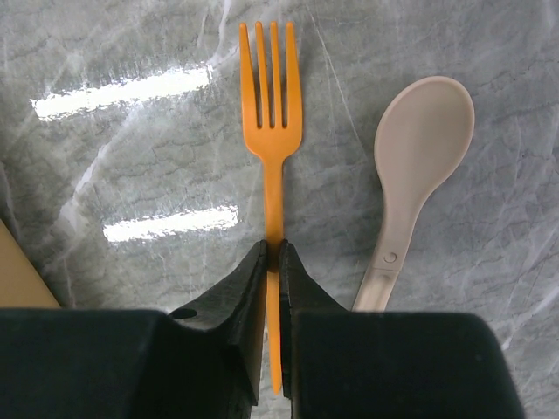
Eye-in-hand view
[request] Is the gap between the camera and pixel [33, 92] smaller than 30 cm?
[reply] Yep.
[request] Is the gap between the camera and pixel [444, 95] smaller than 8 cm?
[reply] Nope.
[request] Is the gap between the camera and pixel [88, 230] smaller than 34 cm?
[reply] Yep.
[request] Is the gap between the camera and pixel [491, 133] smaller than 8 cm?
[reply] Nope.
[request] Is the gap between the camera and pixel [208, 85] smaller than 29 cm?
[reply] Yep.
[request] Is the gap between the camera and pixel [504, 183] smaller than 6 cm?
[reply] Nope.
